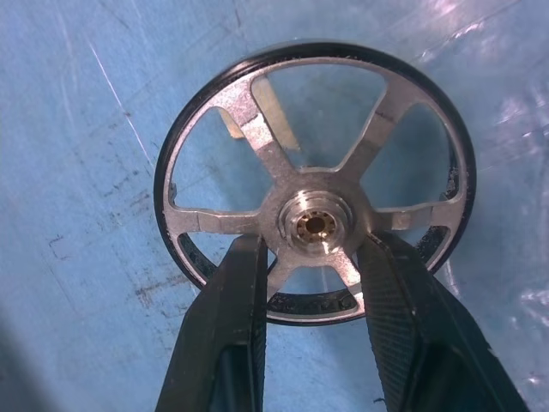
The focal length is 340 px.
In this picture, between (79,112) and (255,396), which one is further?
(79,112)

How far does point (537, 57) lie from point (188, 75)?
11.5 centimetres

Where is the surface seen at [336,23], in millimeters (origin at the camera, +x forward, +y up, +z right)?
(106, 58, 20)

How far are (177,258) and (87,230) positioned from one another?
5.04 inches

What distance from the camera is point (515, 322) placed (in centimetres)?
11.1

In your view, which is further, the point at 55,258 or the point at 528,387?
the point at 55,258

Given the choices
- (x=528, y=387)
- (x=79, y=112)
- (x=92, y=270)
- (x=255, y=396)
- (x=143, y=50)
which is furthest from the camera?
(x=92, y=270)

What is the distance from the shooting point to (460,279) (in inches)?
4.47

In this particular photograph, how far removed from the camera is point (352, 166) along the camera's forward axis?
0.085 metres

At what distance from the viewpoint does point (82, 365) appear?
0.255m

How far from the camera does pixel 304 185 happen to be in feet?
0.281

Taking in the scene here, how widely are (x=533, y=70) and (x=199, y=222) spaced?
0.100 meters

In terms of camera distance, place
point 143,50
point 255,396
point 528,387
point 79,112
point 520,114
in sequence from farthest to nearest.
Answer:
1. point 79,112
2. point 143,50
3. point 528,387
4. point 520,114
5. point 255,396

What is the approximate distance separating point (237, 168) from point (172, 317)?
0.101m

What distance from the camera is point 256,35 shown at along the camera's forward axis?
118mm

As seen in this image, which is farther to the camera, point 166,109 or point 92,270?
point 92,270

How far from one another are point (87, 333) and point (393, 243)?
0.779 ft

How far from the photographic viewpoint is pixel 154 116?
14.9 cm

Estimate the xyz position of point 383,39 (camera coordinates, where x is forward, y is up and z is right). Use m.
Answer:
(0.102, 0.051, 0.033)

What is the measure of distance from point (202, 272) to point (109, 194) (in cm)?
10.6

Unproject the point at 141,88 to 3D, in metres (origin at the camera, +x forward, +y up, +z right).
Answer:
(0.147, 0.052, -0.058)

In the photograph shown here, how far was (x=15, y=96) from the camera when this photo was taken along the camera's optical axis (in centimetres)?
18.5

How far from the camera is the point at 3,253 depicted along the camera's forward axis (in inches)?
9.90
